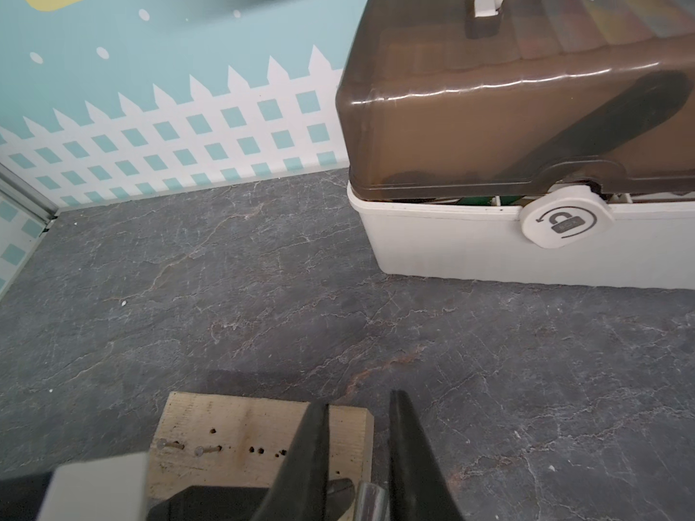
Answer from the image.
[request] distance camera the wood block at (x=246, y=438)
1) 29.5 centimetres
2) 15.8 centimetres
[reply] 1
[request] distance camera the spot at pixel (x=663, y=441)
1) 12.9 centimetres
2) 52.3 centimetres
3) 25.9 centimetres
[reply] 3
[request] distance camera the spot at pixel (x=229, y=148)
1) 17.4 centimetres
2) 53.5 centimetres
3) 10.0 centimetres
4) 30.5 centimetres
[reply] 2
